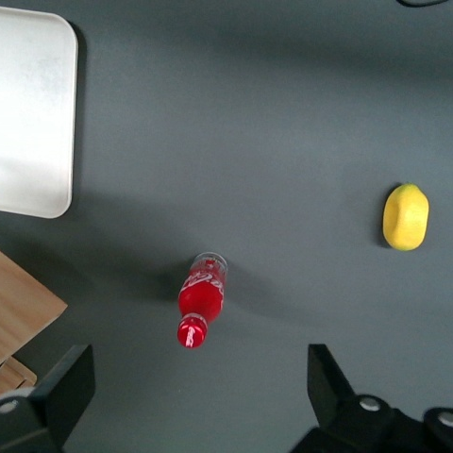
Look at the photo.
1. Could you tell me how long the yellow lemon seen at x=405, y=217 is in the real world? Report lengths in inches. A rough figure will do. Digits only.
3
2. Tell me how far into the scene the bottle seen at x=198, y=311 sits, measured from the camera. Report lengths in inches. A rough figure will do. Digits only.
15
